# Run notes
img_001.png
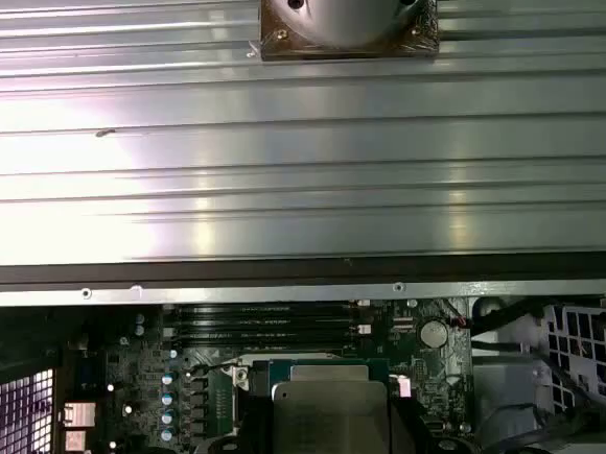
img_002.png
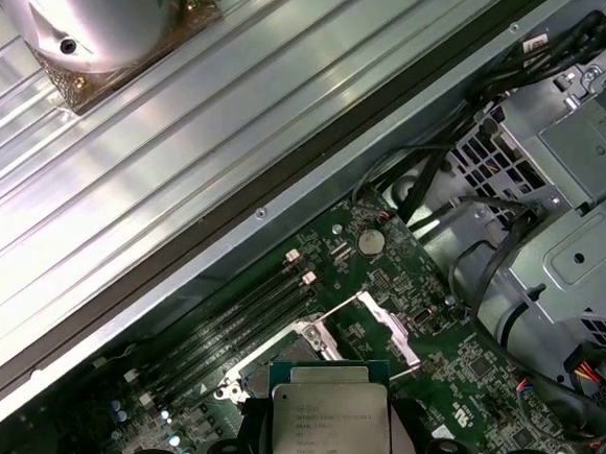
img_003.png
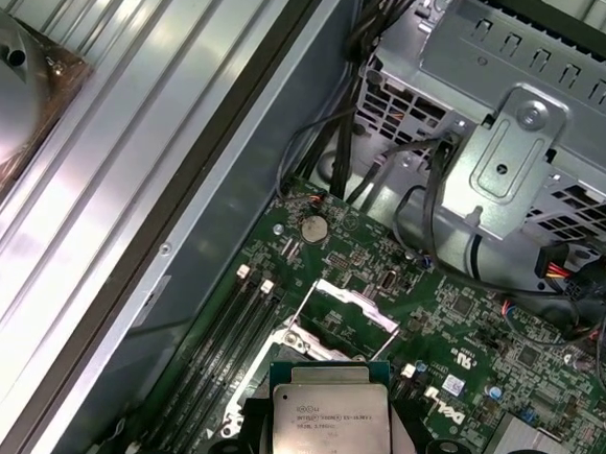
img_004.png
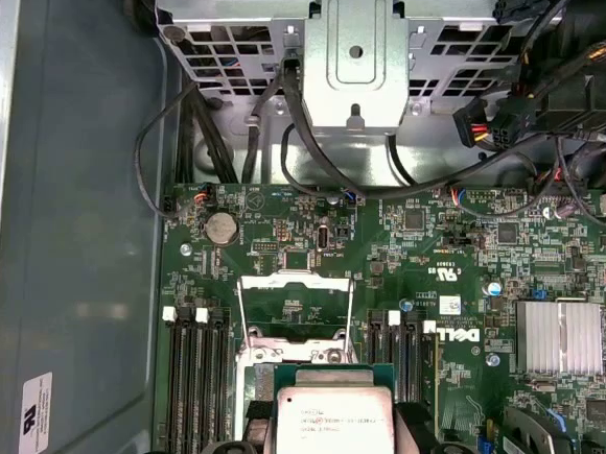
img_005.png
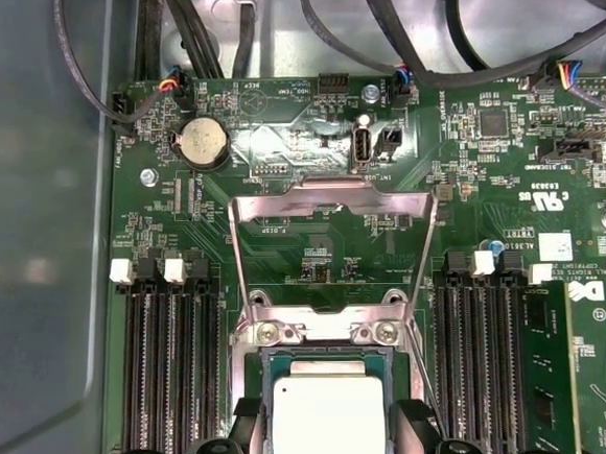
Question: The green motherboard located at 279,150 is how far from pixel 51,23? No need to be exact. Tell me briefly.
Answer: About 4 inches apart.

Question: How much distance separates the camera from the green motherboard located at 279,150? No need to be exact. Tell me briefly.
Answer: Approximately 7 inches.

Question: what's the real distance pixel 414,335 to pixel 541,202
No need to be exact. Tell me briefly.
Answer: Estimated: 3 inches.

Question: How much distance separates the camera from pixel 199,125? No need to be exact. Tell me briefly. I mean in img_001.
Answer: Around 15 inches.

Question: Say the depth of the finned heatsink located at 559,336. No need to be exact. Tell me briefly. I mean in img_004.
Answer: The depth is 10 inches.

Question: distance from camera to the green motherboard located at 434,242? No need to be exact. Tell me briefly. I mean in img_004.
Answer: Depth: 10 inches.

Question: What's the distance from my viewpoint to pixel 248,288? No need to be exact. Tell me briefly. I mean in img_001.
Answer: I'd say 7 inches.

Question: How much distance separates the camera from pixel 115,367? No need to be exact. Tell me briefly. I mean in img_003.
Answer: 8 inches.

